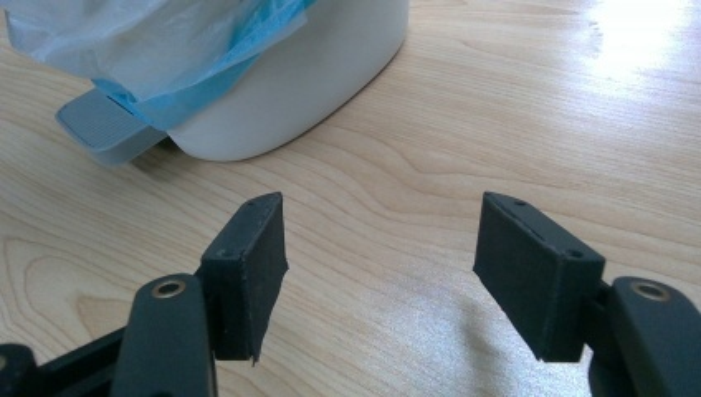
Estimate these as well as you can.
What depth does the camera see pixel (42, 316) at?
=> 15.0 cm.
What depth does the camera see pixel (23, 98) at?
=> 27.4 cm.
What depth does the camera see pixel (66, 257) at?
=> 16.8 cm.
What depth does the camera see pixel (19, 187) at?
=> 20.7 cm.
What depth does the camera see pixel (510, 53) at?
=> 20.8 cm.
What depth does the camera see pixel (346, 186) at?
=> 16.7 cm.
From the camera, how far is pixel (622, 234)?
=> 13.2 cm.
